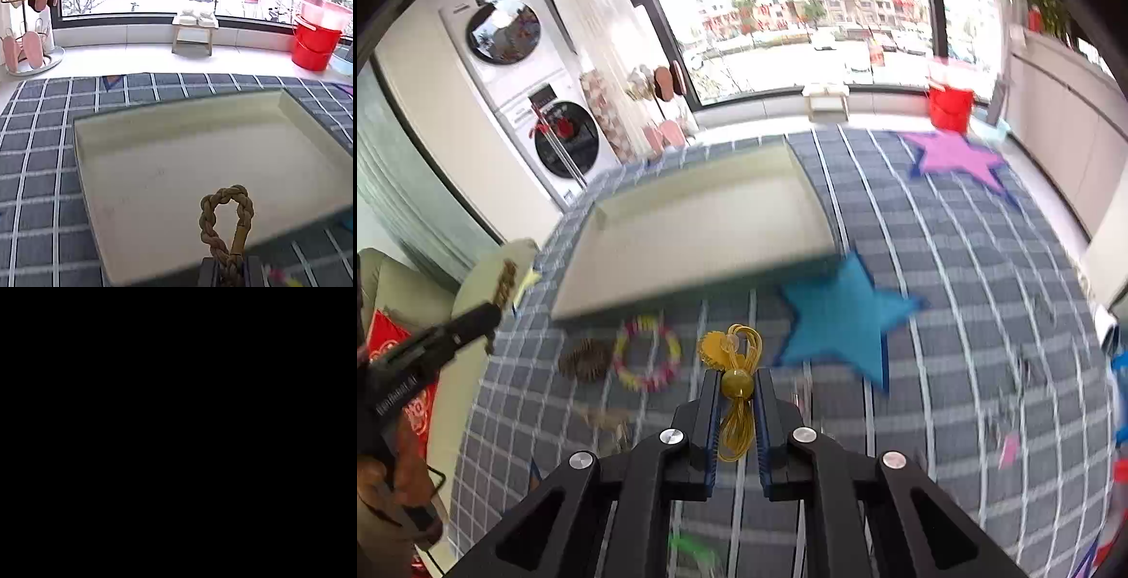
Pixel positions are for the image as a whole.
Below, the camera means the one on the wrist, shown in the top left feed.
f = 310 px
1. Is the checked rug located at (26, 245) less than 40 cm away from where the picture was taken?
Yes.
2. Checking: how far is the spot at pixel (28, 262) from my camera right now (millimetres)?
That's 240 mm.
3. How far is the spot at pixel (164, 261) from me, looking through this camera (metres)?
About 0.247 m from the camera.
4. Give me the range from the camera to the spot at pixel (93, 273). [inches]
About 9.3 in from the camera.
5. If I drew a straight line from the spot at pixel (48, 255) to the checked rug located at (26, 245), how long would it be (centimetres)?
approx 2.6 cm
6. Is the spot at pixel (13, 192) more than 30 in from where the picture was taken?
No.
